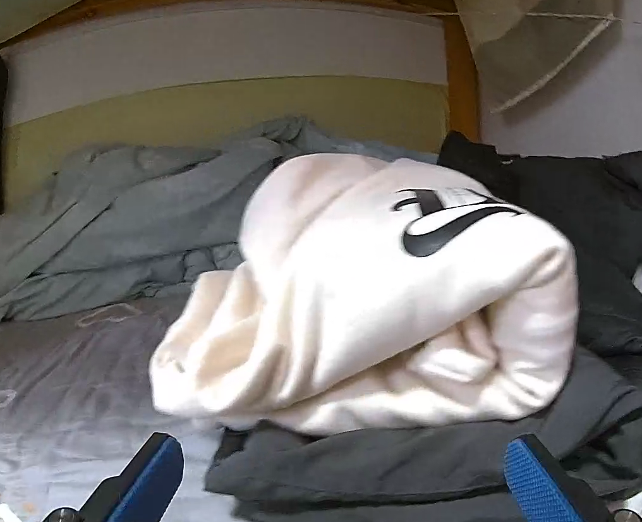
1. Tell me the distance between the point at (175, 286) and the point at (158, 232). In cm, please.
Roughly 13 centimeters.
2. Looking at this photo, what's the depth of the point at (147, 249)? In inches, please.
Roughly 29 inches from the viewpoint.
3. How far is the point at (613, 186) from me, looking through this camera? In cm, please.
Approximately 45 centimeters.
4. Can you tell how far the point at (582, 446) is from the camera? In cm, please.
I'd estimate 16 centimeters.
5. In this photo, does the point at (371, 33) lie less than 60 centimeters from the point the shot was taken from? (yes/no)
no
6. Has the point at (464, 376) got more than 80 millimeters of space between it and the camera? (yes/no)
yes
